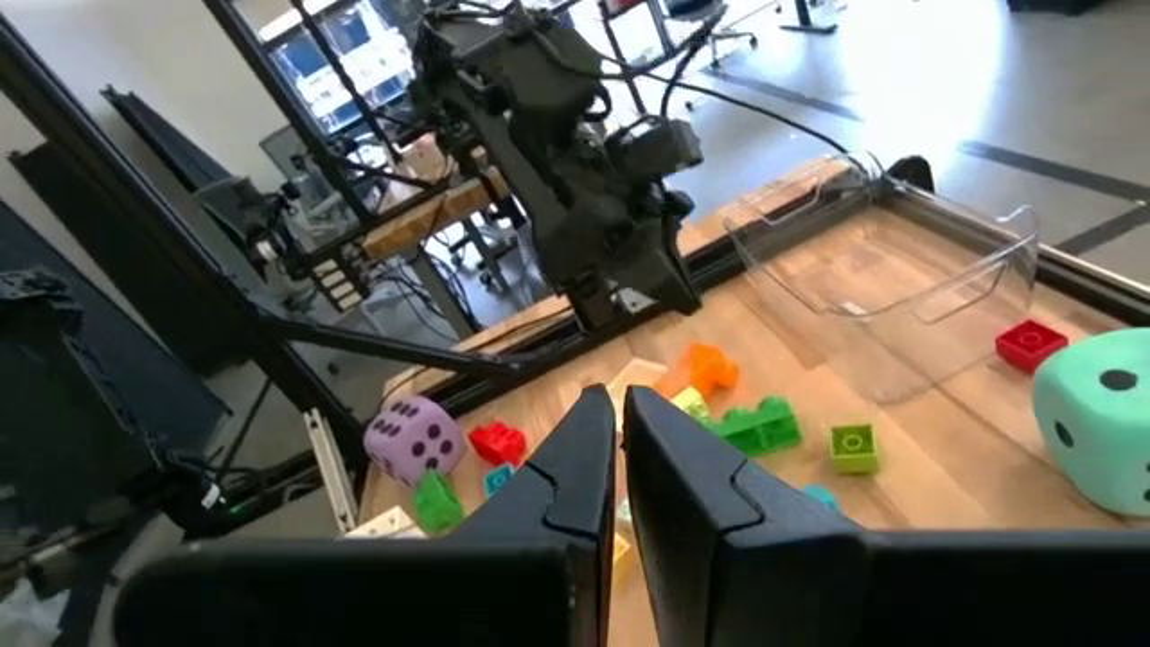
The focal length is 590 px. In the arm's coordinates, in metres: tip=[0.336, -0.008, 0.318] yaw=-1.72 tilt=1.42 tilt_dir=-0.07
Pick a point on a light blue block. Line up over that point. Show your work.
Light blue block: at (1091, 380)
Where the gripper would land: below the image
Error right in the image ~ 0.196 m
Error up in the image ~ 0.191 m
Image right, in the arm's axes = (cos(yaw), sin(yaw)) = (cos(-1.72), sin(-1.72)) = (-0.149, -0.989)
Image up, in the arm's axes = (-sin(yaw), cos(yaw)) = (0.989, -0.149)
Move = error right * image right + error up * image up = 0.196 * (-0.149, -0.989) + 0.191 * (0.989, -0.149) = (0.160, -0.222) m
New position = tip + move = (0.336, -0.008) + (0.160, -0.222) = (0.496, -0.230) m
Length of the move = sqrt(0.160**2 + (-0.222)**2) = 0.274 m
Lined up already (within 0.02 m)? 0.274 >= 0.02, so no
